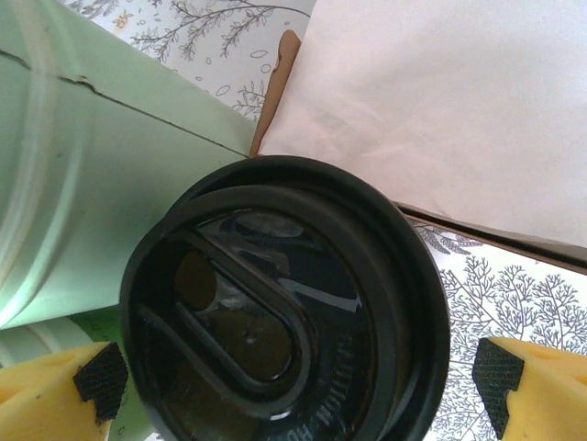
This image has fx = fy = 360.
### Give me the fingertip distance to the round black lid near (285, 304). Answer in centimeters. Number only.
2.4

